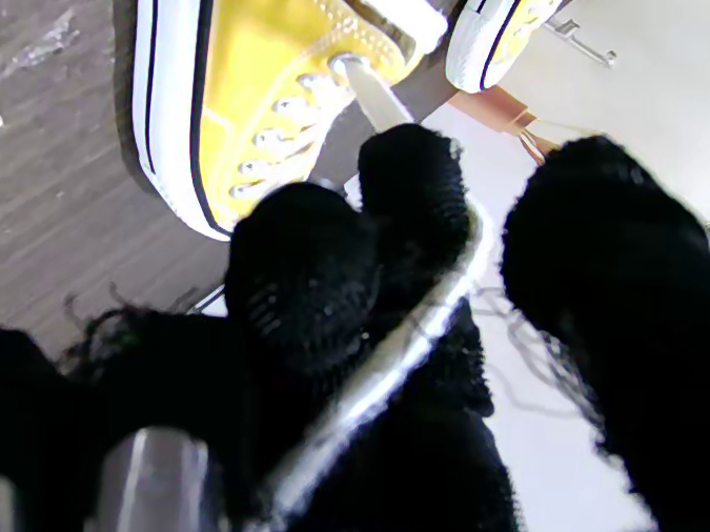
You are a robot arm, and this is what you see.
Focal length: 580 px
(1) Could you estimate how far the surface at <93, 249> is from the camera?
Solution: The surface at <93, 249> sits about 264 mm away.
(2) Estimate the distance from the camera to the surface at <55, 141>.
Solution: I'd say 184 mm.
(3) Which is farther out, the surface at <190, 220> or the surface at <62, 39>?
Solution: My answer is the surface at <190, 220>.
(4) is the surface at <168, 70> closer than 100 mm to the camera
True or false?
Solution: false
